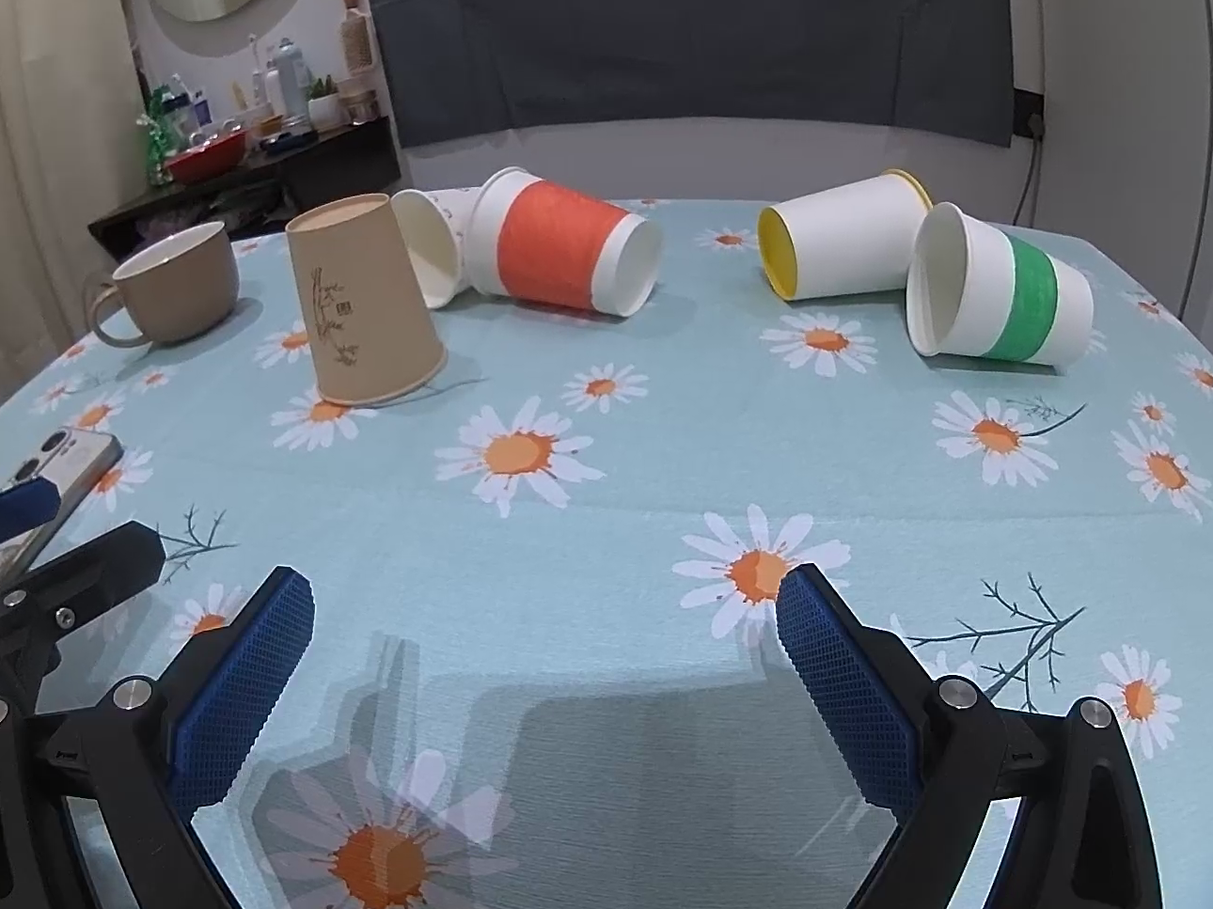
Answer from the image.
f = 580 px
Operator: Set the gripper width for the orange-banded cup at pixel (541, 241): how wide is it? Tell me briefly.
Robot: It's about 6.1cm across.
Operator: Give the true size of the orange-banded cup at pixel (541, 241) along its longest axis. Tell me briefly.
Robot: That's around 10.4cm.
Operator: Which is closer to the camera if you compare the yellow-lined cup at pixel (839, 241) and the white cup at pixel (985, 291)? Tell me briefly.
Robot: The white cup, it seems.
